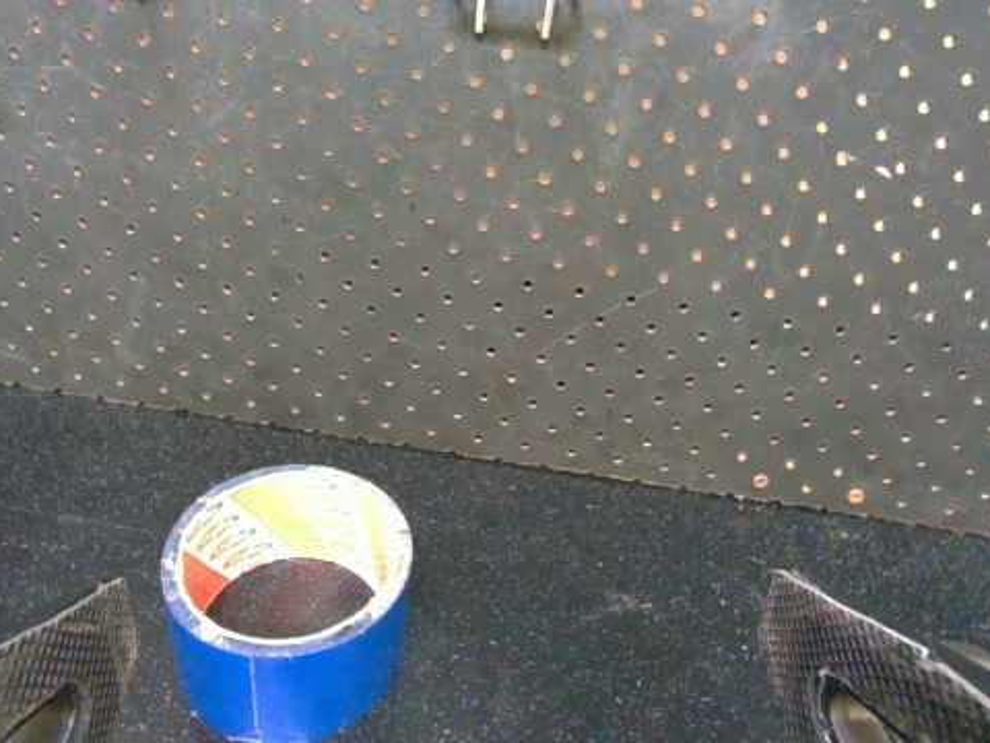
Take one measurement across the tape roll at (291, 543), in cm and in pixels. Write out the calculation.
Real size ≈ 7.8 cm
Opposite edges: (168, 602), (407, 602)
Apparent size = 407 - 168 = 239 px
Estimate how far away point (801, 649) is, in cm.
8.8
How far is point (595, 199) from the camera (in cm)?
31.5
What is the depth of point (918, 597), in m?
0.321
